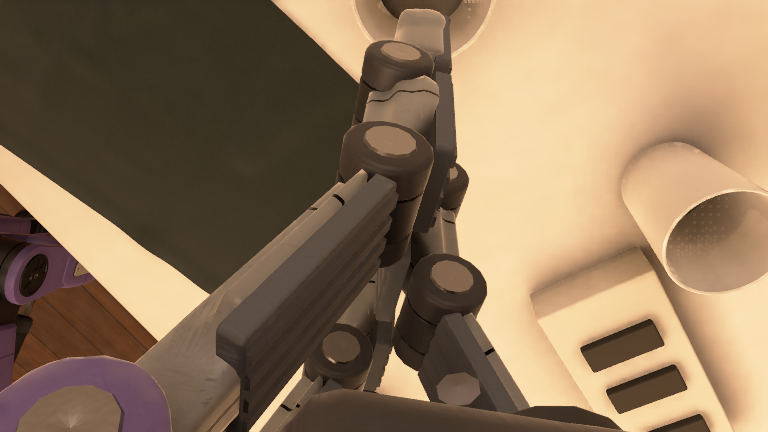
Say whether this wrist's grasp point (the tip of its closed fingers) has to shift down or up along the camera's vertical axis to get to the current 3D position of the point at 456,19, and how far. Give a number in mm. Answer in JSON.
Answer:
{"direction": "up", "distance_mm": 100}

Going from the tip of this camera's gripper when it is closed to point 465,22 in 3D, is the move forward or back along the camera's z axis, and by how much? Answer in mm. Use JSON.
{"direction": "forward", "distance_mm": 144}

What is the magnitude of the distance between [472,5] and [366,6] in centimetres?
6.0

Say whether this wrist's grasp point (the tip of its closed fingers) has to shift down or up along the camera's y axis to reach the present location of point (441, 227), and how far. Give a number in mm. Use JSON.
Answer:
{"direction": "down", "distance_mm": 18}

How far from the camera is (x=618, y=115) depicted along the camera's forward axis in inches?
14.58

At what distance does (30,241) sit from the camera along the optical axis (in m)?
0.919

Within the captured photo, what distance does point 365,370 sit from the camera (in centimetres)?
11.8

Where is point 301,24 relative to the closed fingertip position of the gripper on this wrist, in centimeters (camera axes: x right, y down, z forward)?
(-5.9, -10.9, 20.2)

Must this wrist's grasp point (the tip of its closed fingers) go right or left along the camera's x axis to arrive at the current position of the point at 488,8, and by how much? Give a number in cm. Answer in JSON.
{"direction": "right", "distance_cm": 4.5}

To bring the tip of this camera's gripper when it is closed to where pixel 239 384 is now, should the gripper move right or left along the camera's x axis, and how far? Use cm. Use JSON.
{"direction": "left", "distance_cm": 2.0}

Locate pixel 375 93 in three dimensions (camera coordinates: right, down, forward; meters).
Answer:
(-0.002, -0.025, 0.112)

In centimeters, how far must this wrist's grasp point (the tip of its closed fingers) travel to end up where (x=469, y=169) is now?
24.8

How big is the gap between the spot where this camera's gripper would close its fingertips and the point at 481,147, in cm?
24.4

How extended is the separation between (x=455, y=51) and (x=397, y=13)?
3.44 inches

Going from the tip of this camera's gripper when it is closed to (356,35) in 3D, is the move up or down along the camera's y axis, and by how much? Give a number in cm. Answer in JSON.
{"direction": "up", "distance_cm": 10.2}

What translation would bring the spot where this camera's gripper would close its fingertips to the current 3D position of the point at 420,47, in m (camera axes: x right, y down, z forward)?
(0.003, -0.022, -0.032)

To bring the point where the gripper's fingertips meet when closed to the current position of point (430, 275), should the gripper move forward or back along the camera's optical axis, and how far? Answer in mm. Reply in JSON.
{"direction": "back", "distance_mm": 49}

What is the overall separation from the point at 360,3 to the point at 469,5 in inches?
2.77

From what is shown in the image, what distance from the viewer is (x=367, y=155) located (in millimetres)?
83

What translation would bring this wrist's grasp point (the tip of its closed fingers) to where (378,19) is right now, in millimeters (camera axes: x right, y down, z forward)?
(-8, -94, 151)
